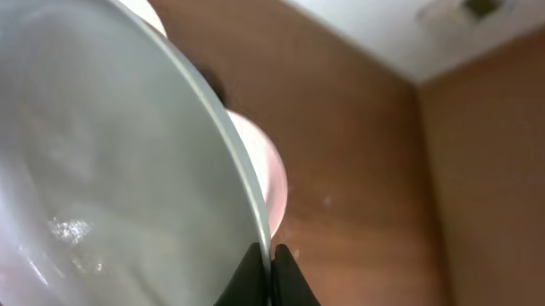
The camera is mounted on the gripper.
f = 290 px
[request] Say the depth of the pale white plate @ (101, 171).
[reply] 13.1 centimeters
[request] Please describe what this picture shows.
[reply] A dark gripper holds a large, pale, shiny plate close to the camera above a brown surface, with a pinkish-white round object partly hidden behind it.
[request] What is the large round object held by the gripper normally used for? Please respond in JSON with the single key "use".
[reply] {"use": "serving or holding food"}
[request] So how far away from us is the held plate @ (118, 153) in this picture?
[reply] 12.5 centimeters
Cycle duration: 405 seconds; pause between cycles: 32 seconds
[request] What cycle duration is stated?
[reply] 405 seconds
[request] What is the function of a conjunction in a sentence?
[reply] A conjunction joins words, phrases or clauses together.
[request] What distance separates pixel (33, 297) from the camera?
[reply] 14.3 centimeters
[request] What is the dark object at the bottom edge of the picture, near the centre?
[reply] The tip of a gripper
